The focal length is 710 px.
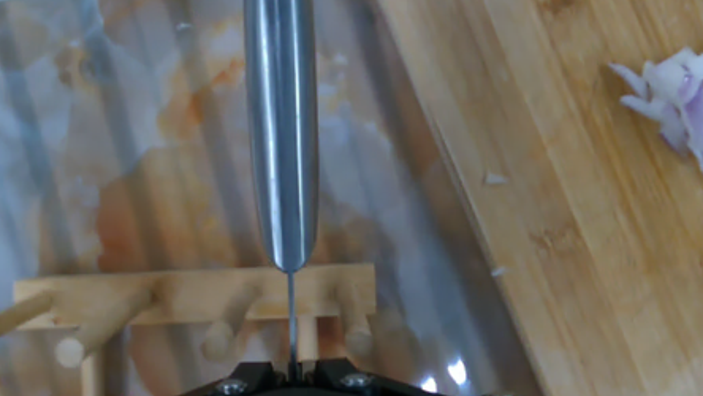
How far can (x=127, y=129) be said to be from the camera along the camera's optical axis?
12.54 inches

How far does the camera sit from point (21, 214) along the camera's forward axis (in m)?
0.317

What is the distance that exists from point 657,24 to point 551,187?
8.2 cm

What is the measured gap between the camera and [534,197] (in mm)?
309

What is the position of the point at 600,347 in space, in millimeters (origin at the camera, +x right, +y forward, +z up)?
(104, 312, -63)

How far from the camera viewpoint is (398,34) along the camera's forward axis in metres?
0.307

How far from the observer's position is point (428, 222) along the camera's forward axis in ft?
1.065

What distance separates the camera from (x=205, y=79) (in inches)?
12.58

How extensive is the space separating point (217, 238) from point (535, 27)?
16.6 centimetres

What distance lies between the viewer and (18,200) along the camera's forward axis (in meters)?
0.317

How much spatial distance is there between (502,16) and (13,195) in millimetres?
231

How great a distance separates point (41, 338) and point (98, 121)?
0.335 ft

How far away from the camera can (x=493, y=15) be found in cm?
30.8

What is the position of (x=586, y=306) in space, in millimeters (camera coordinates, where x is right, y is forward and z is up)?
(99, 311, -46)

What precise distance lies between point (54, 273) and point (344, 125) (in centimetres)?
14.8

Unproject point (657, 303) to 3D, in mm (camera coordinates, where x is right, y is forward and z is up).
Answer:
(128, 312, -44)

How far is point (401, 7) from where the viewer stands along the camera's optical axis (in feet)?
1.004

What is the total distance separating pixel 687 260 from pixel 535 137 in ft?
0.267
